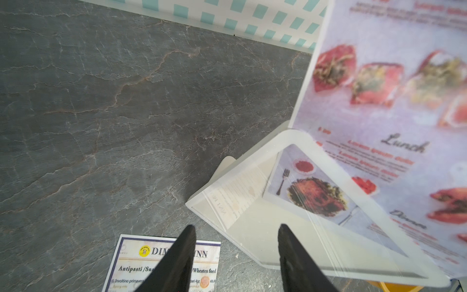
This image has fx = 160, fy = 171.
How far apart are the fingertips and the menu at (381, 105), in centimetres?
My estimate: 10 centimetres.

